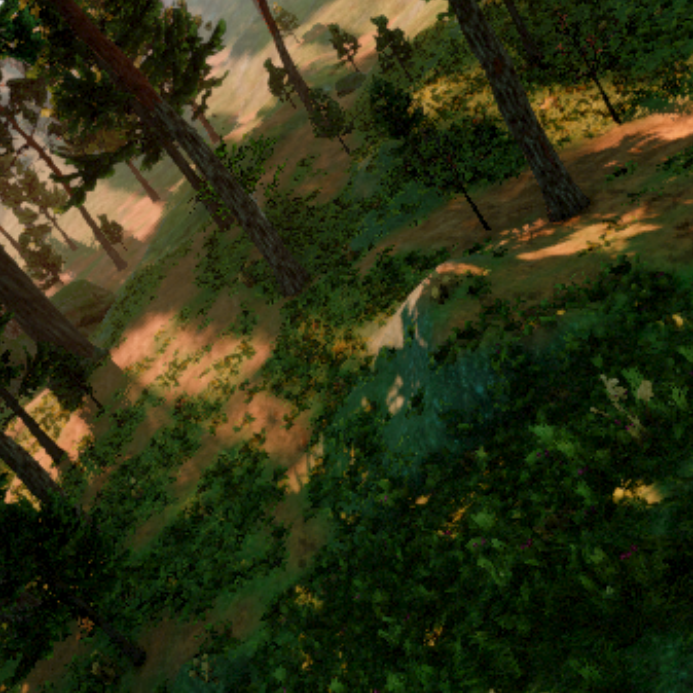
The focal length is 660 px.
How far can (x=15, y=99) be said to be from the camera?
38.3m

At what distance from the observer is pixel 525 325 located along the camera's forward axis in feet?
43.0

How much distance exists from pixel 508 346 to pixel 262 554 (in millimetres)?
7701

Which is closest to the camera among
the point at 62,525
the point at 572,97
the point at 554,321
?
the point at 554,321

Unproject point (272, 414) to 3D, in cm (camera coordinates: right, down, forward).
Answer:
(-238, 199, 2035)

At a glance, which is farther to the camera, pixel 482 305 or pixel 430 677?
pixel 482 305

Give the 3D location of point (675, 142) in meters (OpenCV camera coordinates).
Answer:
(7.33, -4.73, 15.94)

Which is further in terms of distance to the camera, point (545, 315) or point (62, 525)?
point (62, 525)

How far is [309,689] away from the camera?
483 inches

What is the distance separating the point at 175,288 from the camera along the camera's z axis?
32077mm

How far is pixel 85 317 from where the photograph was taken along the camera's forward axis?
4096cm

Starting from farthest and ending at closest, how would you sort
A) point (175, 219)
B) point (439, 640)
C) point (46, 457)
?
point (175, 219)
point (46, 457)
point (439, 640)

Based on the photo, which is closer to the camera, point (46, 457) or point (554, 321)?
point (554, 321)

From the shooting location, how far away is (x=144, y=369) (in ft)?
90.7

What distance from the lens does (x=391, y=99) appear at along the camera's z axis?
22022 millimetres

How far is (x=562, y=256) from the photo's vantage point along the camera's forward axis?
14469 millimetres

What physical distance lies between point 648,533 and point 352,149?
29465mm

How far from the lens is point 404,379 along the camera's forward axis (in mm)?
15713

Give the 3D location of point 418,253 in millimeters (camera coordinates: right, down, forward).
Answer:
(2019, -2848, 20034)

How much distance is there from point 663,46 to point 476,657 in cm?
1875

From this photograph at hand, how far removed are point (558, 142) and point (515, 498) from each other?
13309mm

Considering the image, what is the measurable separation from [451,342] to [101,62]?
2521cm

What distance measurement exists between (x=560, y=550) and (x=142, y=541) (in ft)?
49.4
